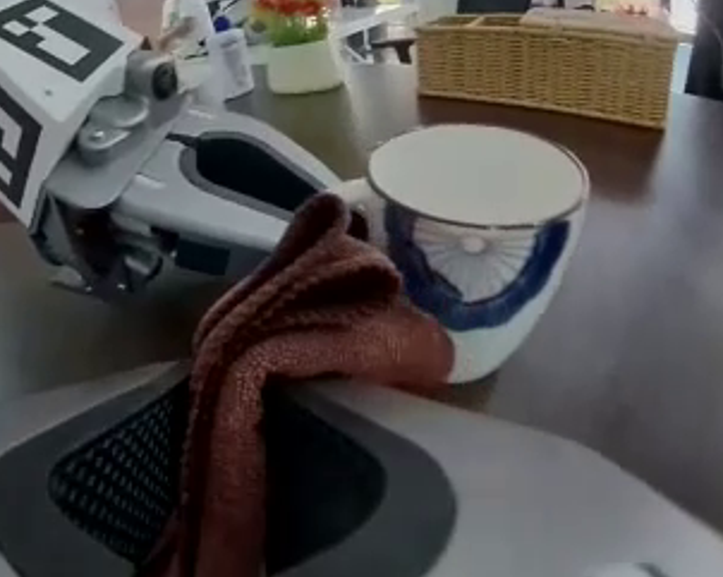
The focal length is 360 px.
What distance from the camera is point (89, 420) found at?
61 millimetres

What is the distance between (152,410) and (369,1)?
296.7 centimetres

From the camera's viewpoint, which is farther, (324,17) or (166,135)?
(324,17)

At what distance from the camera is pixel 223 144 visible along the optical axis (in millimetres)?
159

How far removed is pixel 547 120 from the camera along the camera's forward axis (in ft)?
1.25

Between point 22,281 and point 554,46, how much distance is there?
577 mm

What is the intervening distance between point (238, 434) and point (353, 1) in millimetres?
2893

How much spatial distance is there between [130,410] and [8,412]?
26 millimetres

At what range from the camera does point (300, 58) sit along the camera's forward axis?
1.578 feet

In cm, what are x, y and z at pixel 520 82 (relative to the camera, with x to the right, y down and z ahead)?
(20.1, -22.4, 38.9)

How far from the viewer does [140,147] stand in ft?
0.41

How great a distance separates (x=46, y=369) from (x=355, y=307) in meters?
0.20

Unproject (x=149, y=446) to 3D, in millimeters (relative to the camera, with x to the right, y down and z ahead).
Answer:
(-48, 42, 79)

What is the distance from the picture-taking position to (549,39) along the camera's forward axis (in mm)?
342

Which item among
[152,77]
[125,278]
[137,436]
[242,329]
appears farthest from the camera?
[125,278]

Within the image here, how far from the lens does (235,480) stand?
0.09 m

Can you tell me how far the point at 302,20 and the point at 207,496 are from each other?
555 mm

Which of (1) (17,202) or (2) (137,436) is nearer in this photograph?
(2) (137,436)

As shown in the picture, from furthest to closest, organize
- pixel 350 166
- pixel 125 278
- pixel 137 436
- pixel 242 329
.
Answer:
pixel 350 166 > pixel 125 278 > pixel 242 329 > pixel 137 436

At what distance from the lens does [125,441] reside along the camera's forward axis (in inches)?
2.66

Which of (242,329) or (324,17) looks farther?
(324,17)

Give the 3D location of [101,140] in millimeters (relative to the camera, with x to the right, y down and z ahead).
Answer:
(-97, -54, 105)

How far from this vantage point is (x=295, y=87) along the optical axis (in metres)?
0.51
